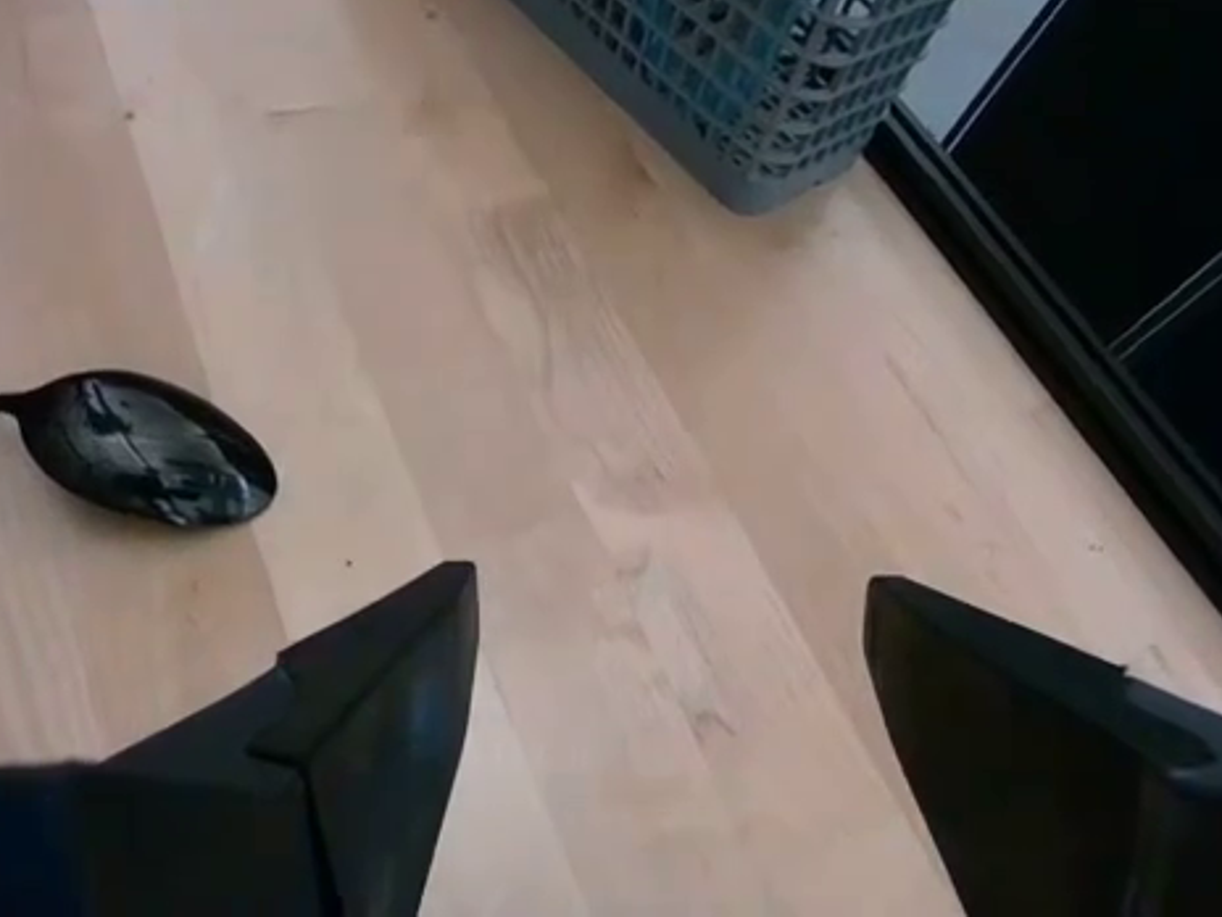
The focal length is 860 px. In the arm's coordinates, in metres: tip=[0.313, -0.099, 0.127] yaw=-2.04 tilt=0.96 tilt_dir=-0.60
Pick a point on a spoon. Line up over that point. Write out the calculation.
Spoon: at (135, 444)
Where the gripper would land: (540, 803)
Error right in the image: about -0.115 m
Error up in the image: about 0.082 m
Image right, in the arm's axes = (cos(yaw), sin(yaw)) = (cos(-2.04), sin(-2.04)) = (-0.452, -0.892)
Image up, in the arm's axes = (-sin(yaw), cos(yaw)) = (0.892, -0.452)
Move = error right * image right + error up * image up = -0.115 * (-0.452, -0.892) + 0.082 * (0.892, -0.452) = (0.125, 0.066) m
Goal = tip + move = (0.313, -0.099) + (0.125, 0.066) = (0.438, -0.033) m
Length of the move = sqrt(0.125^2 + 0.066^2) = 0.141 m
Lined up before the move (within 0.02 m)? 0.141 >= 0.02, so no
